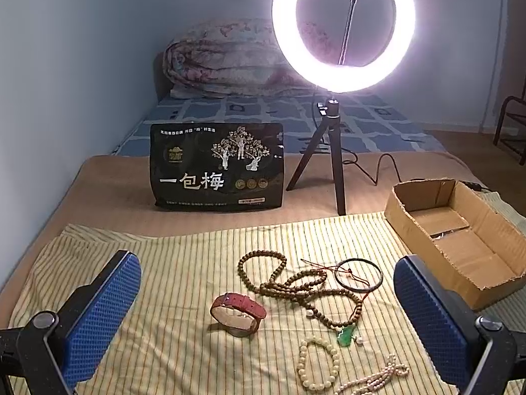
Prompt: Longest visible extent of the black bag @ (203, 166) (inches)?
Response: About 9.1 in

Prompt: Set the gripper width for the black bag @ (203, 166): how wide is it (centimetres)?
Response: About 15.0 cm

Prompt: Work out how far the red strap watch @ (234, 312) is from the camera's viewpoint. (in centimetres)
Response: About 32.3 cm

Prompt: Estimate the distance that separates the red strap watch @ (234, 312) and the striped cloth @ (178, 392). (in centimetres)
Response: About 11.4 cm

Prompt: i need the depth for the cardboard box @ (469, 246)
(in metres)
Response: About 0.433 m

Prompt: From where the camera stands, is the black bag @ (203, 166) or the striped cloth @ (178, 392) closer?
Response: The striped cloth

